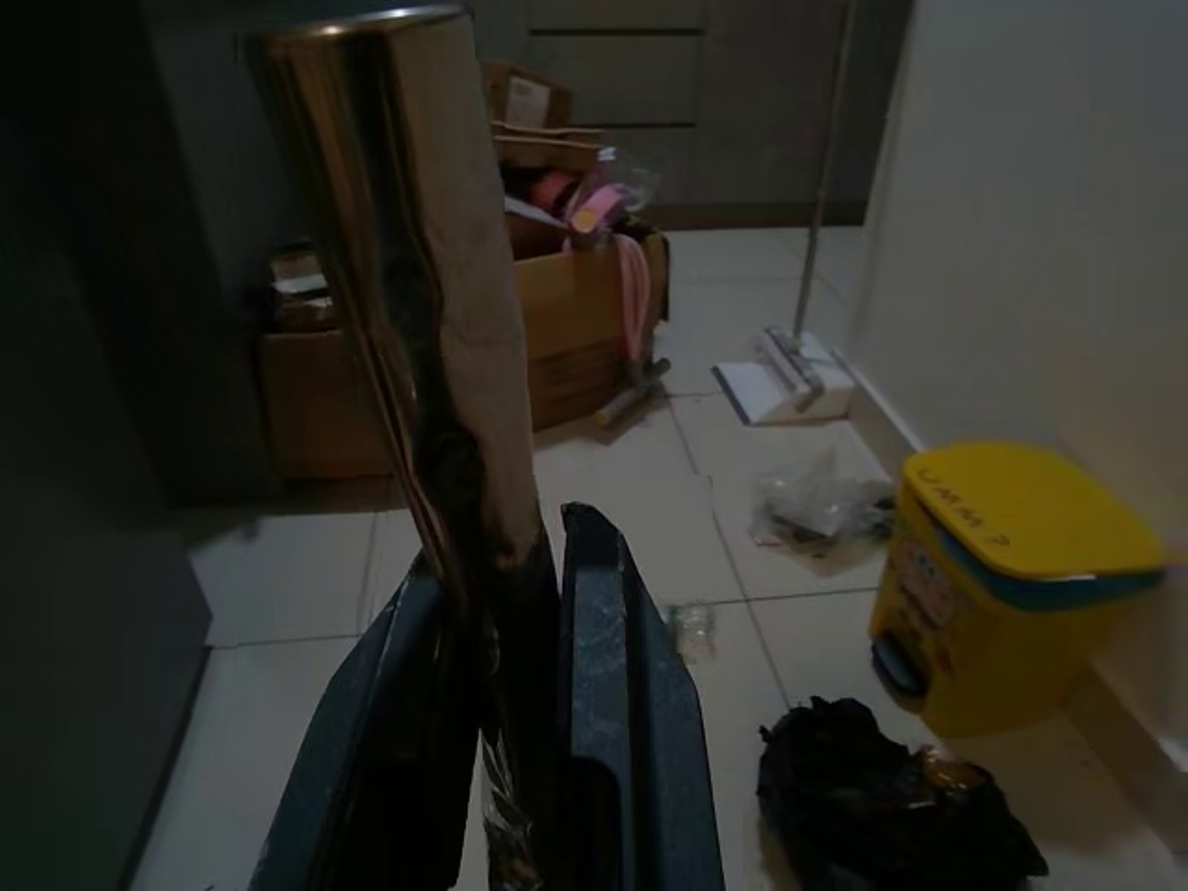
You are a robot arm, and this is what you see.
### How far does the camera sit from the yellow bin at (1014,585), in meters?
Approx. 0.73 meters.

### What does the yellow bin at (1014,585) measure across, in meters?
Approx. 0.26 meters.

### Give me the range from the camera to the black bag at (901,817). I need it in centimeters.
Approx. 74 centimeters.

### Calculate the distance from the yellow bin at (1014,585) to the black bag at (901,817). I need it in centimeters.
Approx. 25 centimeters.

